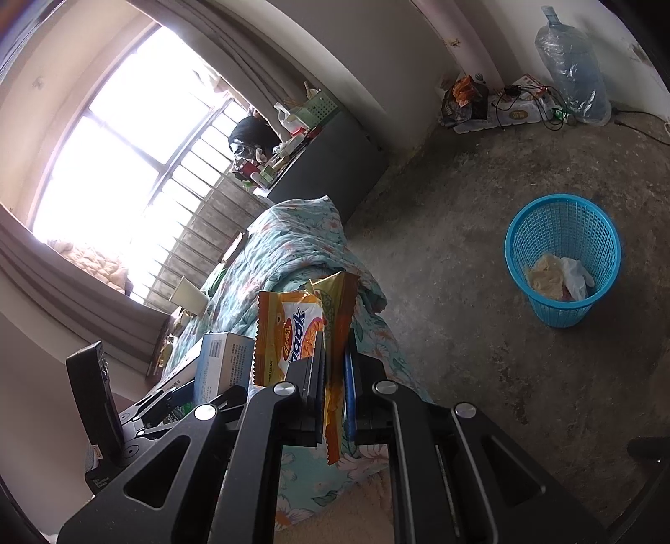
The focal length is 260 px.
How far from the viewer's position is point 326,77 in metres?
1.020

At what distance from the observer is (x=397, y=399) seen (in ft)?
0.238

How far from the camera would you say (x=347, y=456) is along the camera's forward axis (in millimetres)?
167

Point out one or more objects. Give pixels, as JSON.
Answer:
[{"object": "crinkly noodle packet", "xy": [293, 335]}]

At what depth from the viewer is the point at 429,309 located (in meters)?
0.727

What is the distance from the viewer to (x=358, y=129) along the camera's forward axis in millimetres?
1131

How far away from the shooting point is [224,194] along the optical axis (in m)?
2.183

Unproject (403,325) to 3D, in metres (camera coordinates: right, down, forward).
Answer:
(0.219, 0.150, 0.765)

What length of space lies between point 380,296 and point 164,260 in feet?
7.947

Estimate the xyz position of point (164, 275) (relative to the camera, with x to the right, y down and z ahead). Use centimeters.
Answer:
(-168.2, -0.7, 220.4)

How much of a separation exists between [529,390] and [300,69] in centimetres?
163.3

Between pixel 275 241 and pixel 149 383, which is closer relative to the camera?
pixel 275 241

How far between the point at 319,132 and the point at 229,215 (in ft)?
5.034

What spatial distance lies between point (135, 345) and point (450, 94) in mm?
2257

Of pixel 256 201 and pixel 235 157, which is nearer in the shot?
pixel 235 157

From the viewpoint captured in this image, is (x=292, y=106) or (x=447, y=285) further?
(x=292, y=106)

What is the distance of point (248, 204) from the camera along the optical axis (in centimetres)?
231.9

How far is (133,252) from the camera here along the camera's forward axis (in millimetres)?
1960
